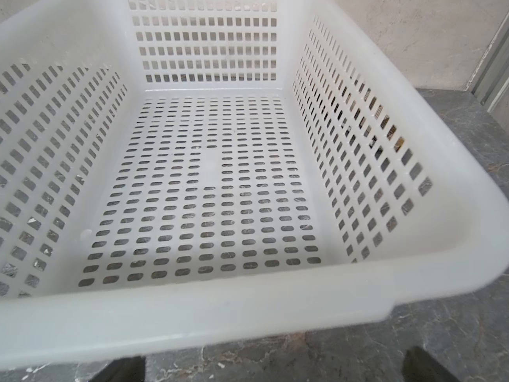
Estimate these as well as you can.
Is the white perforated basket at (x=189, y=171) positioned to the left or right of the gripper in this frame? left
